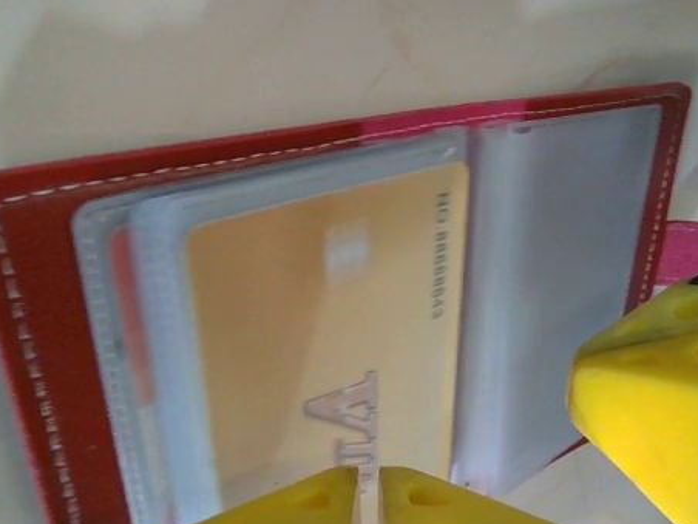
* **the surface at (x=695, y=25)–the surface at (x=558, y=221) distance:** 7.1 cm
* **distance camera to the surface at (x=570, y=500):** 21.0 cm
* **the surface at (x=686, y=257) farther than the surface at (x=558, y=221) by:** 4.5 cm
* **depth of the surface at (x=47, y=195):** 7.5 cm
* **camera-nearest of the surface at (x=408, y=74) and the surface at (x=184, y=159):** The surface at (x=184, y=159)
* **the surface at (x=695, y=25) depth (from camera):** 15.7 cm
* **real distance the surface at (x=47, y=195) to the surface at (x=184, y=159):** 1.9 cm
